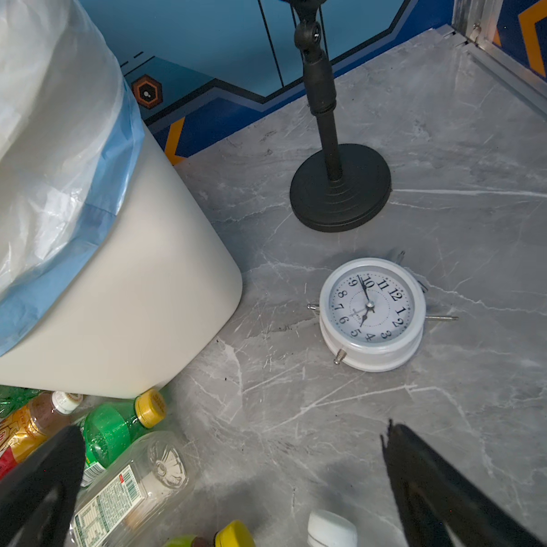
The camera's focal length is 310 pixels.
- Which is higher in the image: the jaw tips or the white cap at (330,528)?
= the jaw tips
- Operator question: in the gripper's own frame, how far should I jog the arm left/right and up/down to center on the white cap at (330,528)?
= right: 6.6 cm, down: 15.1 cm
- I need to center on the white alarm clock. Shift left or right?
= right
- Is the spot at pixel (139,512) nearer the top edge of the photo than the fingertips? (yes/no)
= no
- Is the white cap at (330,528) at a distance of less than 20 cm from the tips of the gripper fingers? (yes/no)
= yes
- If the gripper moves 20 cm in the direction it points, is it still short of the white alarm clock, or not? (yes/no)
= no
